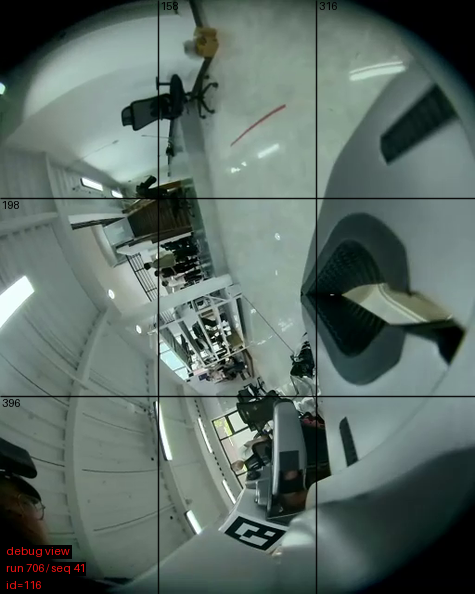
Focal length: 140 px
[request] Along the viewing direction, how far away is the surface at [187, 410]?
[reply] around 12.3 feet
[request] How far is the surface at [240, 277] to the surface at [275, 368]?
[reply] around 6.4 feet
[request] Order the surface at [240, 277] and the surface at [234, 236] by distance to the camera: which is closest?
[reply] the surface at [234, 236]
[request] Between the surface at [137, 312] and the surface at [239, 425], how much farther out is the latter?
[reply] around 6.3 feet
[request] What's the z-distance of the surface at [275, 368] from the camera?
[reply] around 8.5 feet
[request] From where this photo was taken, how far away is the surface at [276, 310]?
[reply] around 5.7 feet
